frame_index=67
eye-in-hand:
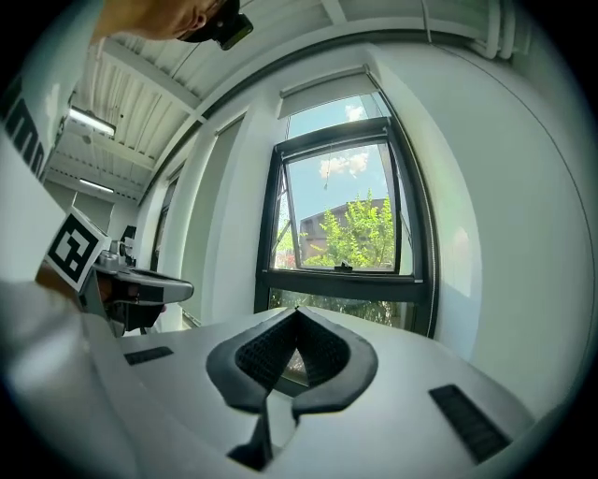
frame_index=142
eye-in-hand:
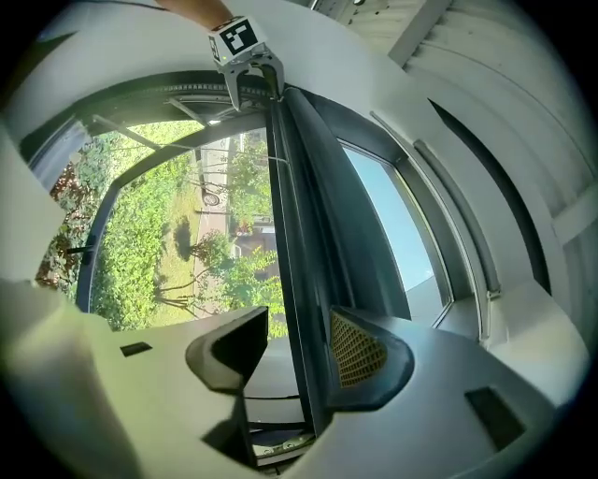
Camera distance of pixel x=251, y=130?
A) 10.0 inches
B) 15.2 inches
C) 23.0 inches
B

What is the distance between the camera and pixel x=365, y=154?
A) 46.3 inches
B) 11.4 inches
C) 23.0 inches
C

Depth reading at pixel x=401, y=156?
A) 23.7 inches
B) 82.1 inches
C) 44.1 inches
A

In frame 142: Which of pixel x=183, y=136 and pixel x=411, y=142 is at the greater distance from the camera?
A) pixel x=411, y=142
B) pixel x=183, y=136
A

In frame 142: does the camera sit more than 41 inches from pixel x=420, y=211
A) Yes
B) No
B

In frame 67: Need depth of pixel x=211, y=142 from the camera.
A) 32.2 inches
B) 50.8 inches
B

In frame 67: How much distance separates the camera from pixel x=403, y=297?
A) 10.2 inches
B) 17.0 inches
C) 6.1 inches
B

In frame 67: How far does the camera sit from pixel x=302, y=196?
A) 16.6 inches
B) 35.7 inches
B

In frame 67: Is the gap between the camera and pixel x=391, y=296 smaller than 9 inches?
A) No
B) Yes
A

